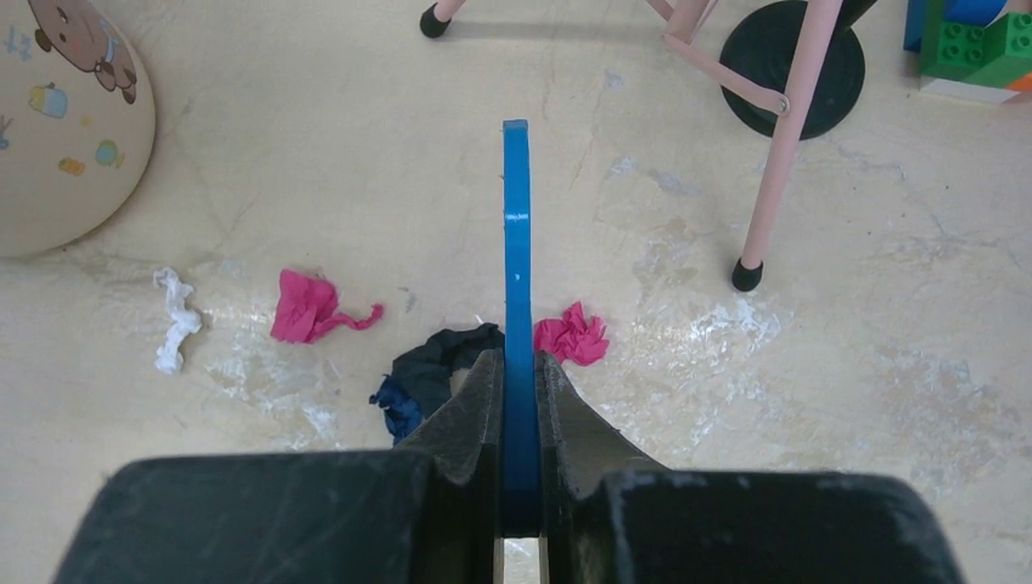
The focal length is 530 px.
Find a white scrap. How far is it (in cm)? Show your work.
Position in the image: (184, 327)
Opposite edges: (177, 274), (178, 371)
Size in the image = √((178 - 177)² + (371 - 274)²) = 97 px
Actual size ≈ 7.3 cm
Depth = focal length × actual size / size in the image = 530 × 7.3 / 97 = 39.9 cm
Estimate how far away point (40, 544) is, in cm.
37.9
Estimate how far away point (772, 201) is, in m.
0.321
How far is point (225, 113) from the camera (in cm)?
41.0
